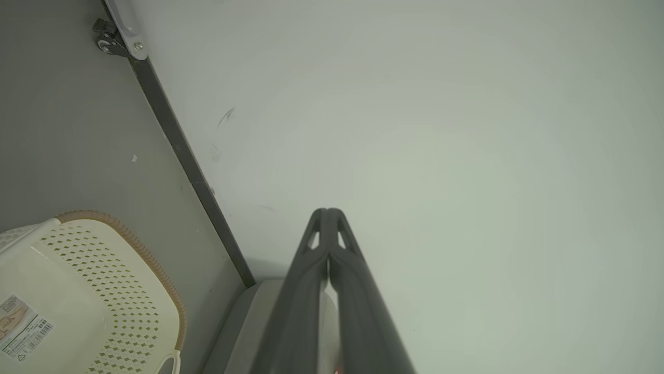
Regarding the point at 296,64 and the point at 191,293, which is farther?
the point at 191,293

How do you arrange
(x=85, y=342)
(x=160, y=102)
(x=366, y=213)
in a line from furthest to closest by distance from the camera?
(x=366, y=213)
(x=160, y=102)
(x=85, y=342)

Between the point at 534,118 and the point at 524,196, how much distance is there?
202mm

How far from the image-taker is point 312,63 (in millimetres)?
474

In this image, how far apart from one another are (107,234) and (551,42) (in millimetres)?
741

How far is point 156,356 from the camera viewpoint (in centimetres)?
37.6

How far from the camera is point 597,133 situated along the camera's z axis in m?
0.486

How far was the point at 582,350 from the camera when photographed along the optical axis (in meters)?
0.746

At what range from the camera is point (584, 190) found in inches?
22.18

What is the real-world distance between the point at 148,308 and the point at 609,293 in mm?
1194

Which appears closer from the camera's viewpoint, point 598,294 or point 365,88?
point 365,88

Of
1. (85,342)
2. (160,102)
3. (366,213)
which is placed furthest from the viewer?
(366,213)

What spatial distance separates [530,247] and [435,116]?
0.485m

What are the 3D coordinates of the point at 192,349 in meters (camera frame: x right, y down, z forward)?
(-0.356, 0.429, 0.618)

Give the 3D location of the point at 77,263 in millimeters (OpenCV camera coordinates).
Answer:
(-379, 123, 352)

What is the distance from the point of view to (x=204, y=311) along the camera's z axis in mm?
680

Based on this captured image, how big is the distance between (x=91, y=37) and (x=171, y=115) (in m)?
0.189

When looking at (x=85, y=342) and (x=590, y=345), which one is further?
(x=590, y=345)

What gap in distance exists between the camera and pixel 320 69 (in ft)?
1.573

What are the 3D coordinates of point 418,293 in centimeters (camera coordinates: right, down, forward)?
(27.9, 37.0, 81.9)

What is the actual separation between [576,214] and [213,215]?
938mm

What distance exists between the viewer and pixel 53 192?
14.39 inches

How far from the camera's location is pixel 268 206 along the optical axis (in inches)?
27.01
